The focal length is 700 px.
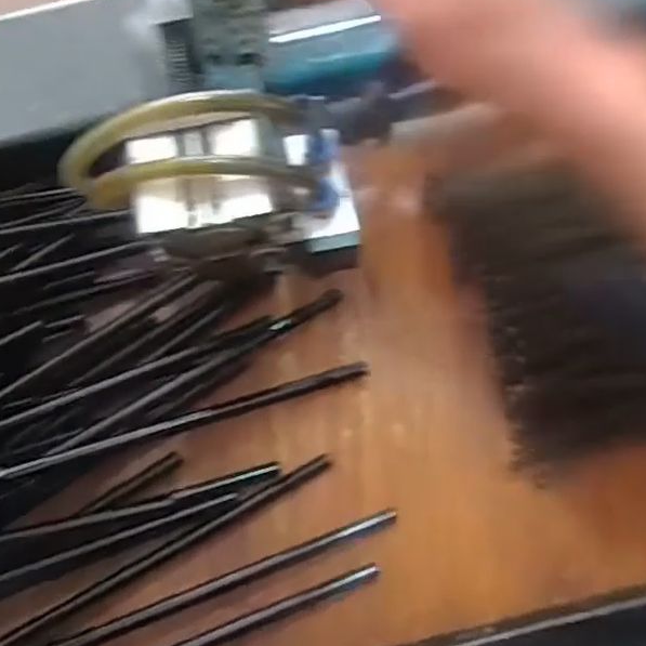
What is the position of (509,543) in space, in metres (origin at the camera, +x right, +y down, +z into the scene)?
(0.104, 0.122, 0.402)

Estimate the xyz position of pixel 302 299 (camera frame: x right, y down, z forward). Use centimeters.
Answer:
(-1.2, -1.5, 42.4)

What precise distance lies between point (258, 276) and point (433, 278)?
0.349 feet

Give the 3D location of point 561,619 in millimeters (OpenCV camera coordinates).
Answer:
(129, 160, 394)

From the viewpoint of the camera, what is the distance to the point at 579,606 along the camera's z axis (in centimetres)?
39.3

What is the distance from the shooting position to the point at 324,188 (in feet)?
0.943

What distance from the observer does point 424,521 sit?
0.402 metres

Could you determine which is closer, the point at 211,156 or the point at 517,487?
the point at 211,156

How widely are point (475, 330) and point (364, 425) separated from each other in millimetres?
87

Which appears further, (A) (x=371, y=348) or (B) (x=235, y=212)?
(A) (x=371, y=348)

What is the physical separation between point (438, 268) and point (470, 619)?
19.4 cm

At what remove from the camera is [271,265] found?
0.306 m

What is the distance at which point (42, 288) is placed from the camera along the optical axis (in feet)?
1.355

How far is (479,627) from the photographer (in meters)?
0.389

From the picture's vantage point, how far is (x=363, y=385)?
0.410 m

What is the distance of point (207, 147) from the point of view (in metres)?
0.274

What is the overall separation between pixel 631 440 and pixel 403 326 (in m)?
0.141

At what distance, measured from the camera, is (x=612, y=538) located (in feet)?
1.304

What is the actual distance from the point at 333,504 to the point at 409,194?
0.625ft

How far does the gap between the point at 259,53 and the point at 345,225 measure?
0.116 metres
